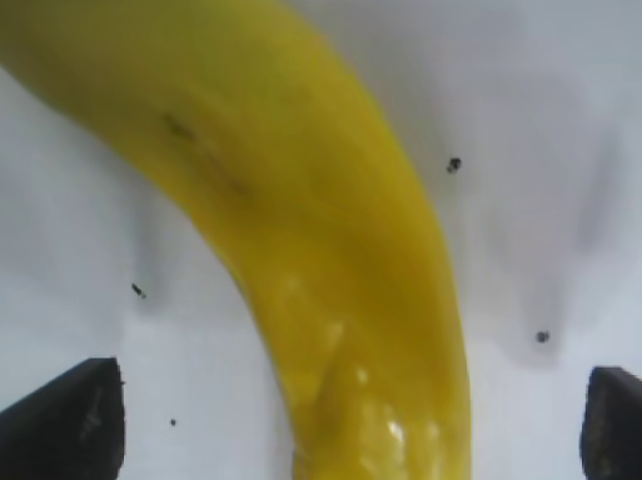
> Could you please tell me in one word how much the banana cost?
Unknown
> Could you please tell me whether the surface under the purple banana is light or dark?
Light, but the banana is yellow.
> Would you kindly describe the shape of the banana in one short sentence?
It has a long, curved shape.
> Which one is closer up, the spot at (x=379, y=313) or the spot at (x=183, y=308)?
Closer: the spot at (x=379, y=313)
